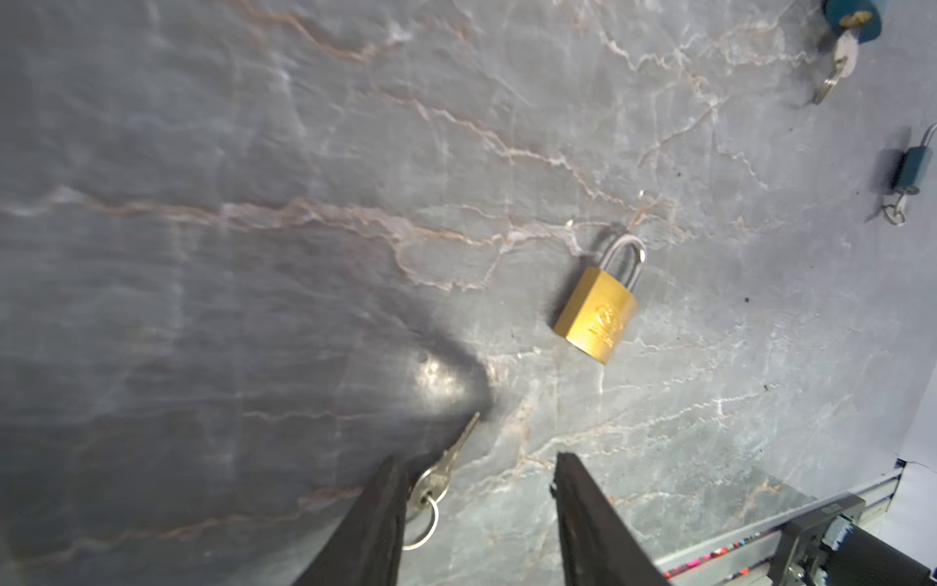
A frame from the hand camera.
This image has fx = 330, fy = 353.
Prompt: Please report the distance between the lens and the key located at (434, 481).
Response: Roughly 106 mm.

Prompt: Figure out the length of the small brass padlock located at (600, 308).
Response: Roughly 46 mm.

Prompt: So how far away from us is the small brass padlock located at (600, 308) in this picture?
Response: Roughly 108 mm.

